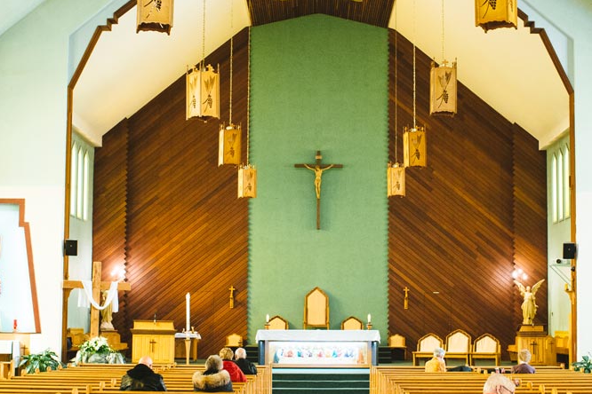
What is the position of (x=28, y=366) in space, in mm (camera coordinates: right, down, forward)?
(-3491, 2222, 14165)

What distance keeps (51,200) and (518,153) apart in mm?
9113

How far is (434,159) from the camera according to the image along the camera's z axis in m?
20.3

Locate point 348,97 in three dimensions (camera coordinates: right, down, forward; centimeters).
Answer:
(101, -194, 2069)

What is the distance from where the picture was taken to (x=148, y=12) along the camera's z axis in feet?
33.7

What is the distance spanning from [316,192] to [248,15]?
359cm

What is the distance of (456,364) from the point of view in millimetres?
19419

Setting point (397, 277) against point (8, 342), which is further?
point (397, 277)

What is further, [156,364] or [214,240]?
[214,240]

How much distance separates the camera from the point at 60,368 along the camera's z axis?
530 inches

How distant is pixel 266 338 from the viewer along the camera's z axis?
17192 mm

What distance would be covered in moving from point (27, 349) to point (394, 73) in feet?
30.4

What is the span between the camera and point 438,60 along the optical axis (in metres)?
20.2

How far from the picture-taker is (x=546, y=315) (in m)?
19.8

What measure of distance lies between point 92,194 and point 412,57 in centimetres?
664

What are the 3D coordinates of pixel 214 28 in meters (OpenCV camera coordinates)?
(-1.48, -3.06, 19.37)

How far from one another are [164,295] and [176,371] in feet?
24.5

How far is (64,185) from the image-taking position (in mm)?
15155

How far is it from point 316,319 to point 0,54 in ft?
26.1

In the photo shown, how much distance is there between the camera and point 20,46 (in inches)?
600

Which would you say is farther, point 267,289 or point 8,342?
point 267,289
